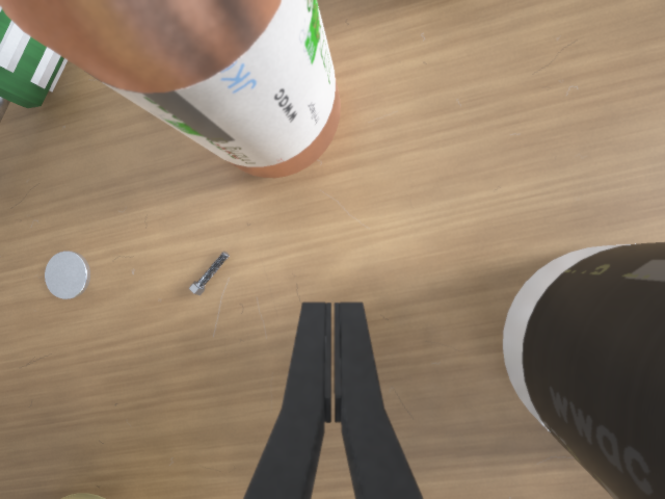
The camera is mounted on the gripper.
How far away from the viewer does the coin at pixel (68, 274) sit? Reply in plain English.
The coin at pixel (68, 274) has a depth from the camera of 12.9 centimeters.
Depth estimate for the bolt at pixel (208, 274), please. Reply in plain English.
From the viewpoint of this photo, the bolt at pixel (208, 274) is 11.9 centimeters away.
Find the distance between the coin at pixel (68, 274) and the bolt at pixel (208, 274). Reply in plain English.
The estimated distance from the bolt at pixel (208, 274) to the coin at pixel (68, 274) is 5.9 centimeters.
